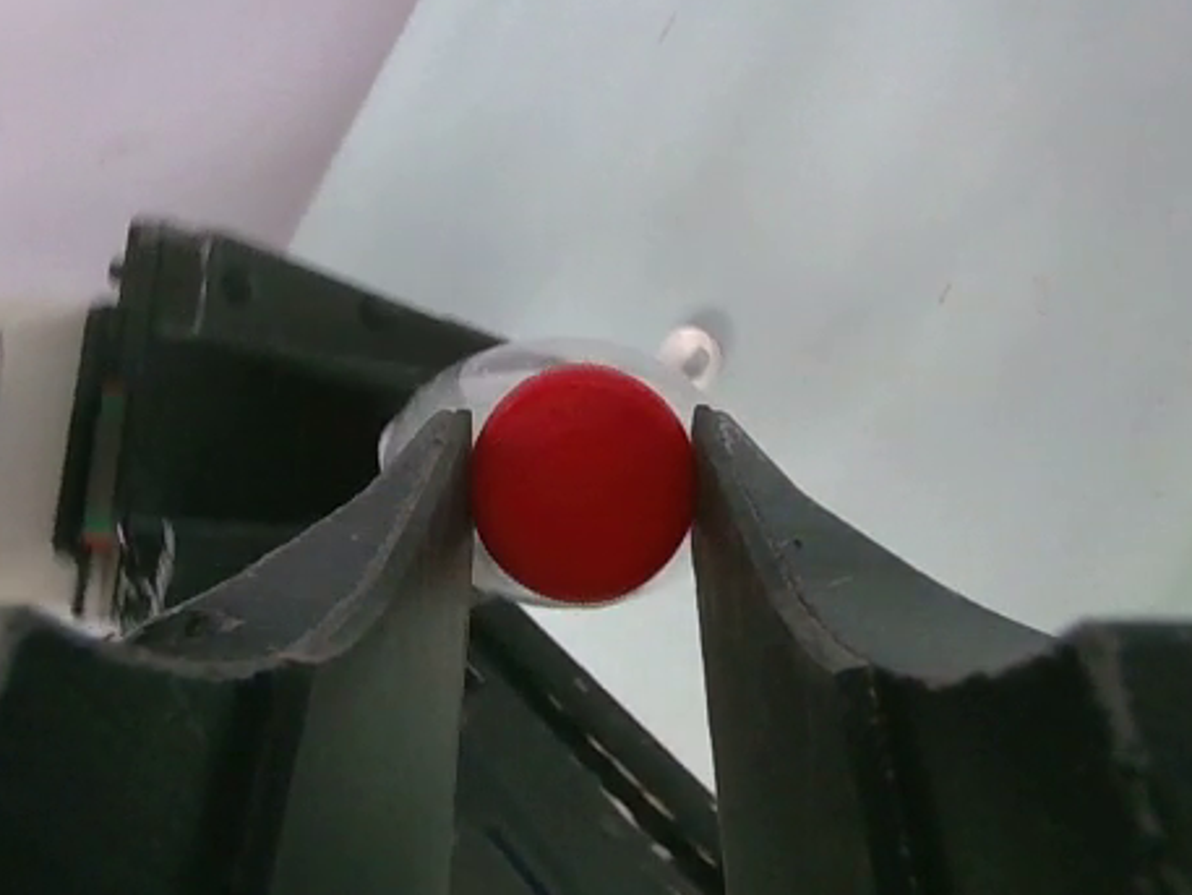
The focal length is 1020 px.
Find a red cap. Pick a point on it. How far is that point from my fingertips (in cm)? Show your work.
Where the fingertips would meet: at (585, 434), depth ≈ 14.9 cm
Red cap: at (585, 476), depth ≈ 13.5 cm
Forward = object depth - fingertip depth = 13.5 - 14.9 = -1.4 cm
Right of the fingertips ≈ 0.0 cm
Down from the fingertips ≈ 0.4 cm
Straight-line distance = sqrt(forward^2 + right^2 + down^2) = sqrt((-1.4)^2 + 0.0^2 + 0.4^2) = 1.5 cm
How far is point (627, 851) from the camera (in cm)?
45.2
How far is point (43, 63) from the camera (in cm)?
66.2
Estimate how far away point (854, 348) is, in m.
0.46
